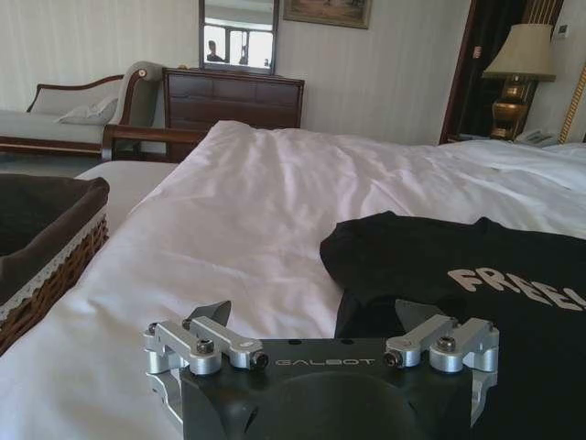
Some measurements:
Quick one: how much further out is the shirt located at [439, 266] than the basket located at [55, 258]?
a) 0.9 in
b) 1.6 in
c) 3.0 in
c)

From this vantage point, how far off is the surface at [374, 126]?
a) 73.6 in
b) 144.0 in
b)

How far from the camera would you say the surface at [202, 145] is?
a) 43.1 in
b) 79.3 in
a)

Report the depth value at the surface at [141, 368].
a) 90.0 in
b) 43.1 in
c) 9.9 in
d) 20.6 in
c)

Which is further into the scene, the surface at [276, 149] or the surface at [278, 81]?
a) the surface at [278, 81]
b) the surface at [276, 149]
a)

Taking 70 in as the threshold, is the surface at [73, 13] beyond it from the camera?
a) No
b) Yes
b)

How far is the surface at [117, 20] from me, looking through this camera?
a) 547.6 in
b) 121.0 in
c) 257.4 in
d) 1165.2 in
b)

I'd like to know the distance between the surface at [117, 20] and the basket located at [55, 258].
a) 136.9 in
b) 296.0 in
a)

